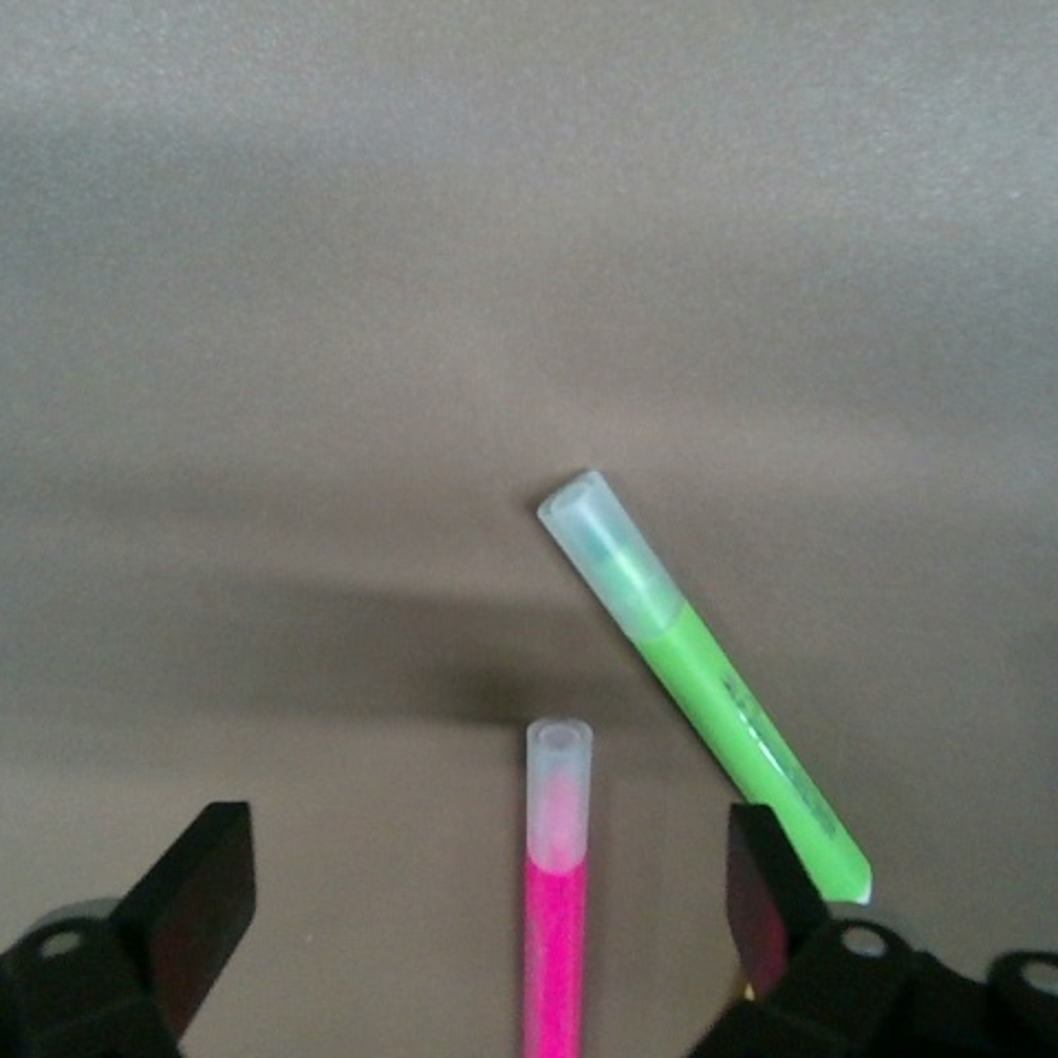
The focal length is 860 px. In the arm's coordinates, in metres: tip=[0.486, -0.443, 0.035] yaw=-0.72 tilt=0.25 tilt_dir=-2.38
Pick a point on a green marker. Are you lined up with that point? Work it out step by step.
Green marker: at (704, 684)
Going straight down, the gripper lands at: (506, 721)
Error right in the image ≈ 0.046 m
Error up in the image ≈ 0.015 m
Image right, in the arm's axes = (cos(yaw), sin(yaw)) = (cos(-0.72), sin(-0.72)) = (0.752, -0.659)
Image up, in the arm's axes = (-sin(yaw), cos(yaw)) = (0.659, 0.752)
Move = error right × image right + error up × image up = 0.046 × (0.752, -0.659) + 0.015 × (0.659, 0.752) = (0.044, -0.019) m
New position = tip + move = (0.486, -0.443) + (0.044, -0.019) = (0.530, -0.462) m
Distance to move = √(0.044² + (-0.019)²) = 0.048 m
Lined up (within 0.02 m)? 0.048 ≥ 0.02, so no
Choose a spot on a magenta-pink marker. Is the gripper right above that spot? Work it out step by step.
Magenta-pink marker: at (558, 909)
Going straight down, the gripper lands at: (506, 721)
Error right in the image ≈ 0.011 m
Error up in the image ≈ -0.052 m
Image right, in the arm's axes = (cos(yaw), sin(yaw)) = (cos(-0.72), sin(-0.72)) = (0.752, -0.659)
Image up, in the arm's axes = (-sin(yaw), cos(yaw)) = (0.659, 0.752)
Move = error right × image right + error up × image up = 0.011 × (0.752, -0.659) + (-0.052) × (0.659, 0.752) = (-0.026, -0.046) m
New position = tip + move = (0.486, -0.443) + (-0.026, -0.046) = (0.460, -0.489) m
Distance to move = √((-0.026)² + (-0.046)²) = 0.053 m
Lined up (within 0.02 m)? 0.053 ≥ 0.02, so no
